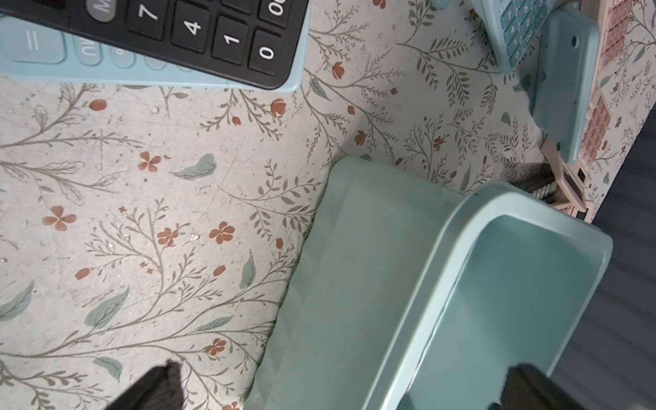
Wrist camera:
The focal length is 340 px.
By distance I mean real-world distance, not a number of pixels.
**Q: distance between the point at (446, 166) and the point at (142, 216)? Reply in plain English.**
distance from the point at (446, 166) to the point at (142, 216) is roughly 276 mm

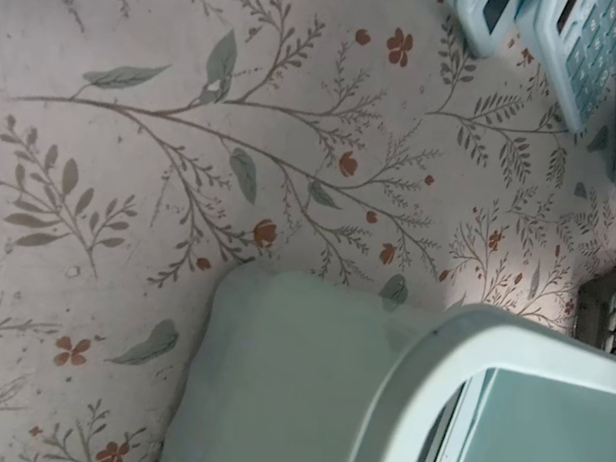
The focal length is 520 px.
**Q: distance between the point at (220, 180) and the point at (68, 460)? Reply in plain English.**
distance from the point at (220, 180) to the point at (68, 460) is roughly 123 mm

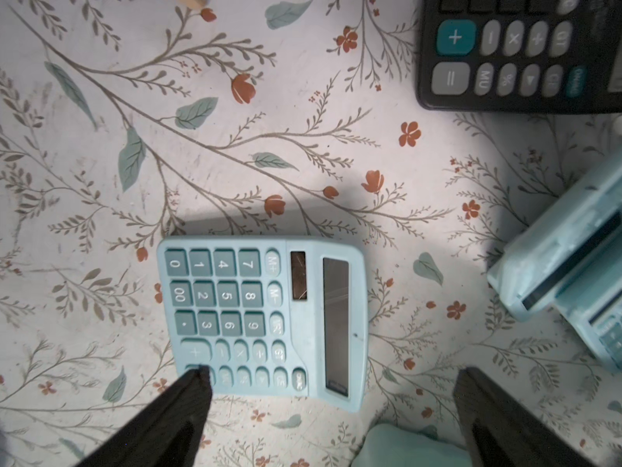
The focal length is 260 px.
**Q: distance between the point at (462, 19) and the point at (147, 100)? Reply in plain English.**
distance from the point at (462, 19) to the point at (147, 100) is roughly 201 mm

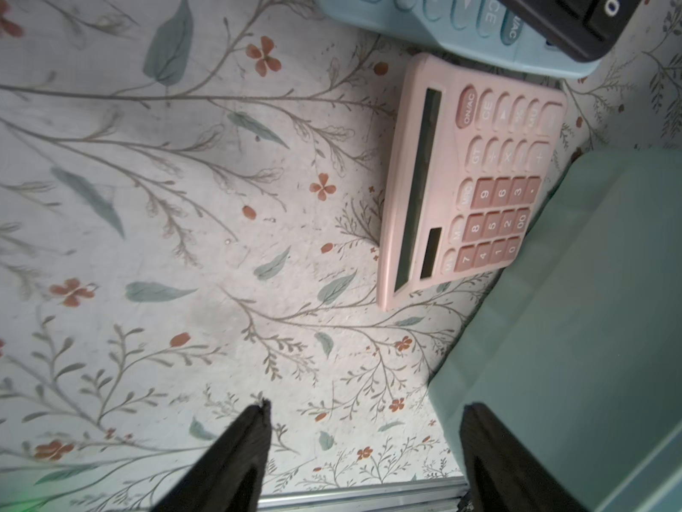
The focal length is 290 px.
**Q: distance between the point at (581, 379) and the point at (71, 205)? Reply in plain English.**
distance from the point at (581, 379) to the point at (71, 205) is roughly 279 mm

